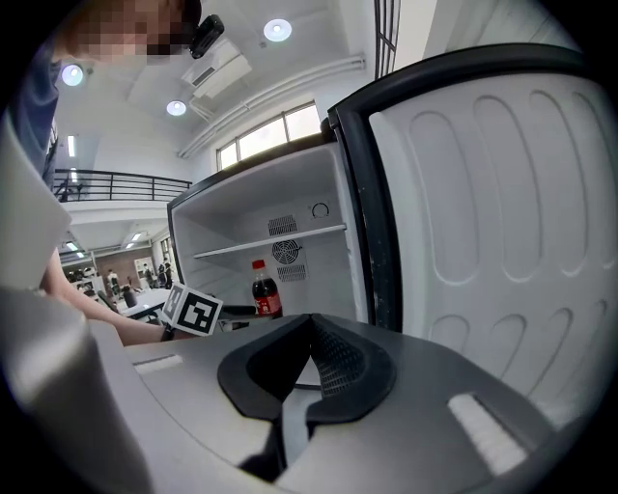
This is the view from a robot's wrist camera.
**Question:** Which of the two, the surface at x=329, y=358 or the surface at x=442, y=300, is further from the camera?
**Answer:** the surface at x=442, y=300

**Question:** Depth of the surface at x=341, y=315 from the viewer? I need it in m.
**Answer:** 0.405 m

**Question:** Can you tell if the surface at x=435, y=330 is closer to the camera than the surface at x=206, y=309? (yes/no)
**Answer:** yes

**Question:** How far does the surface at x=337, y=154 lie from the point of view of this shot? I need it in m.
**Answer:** 0.177 m

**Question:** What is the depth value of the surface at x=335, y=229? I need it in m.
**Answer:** 0.224 m

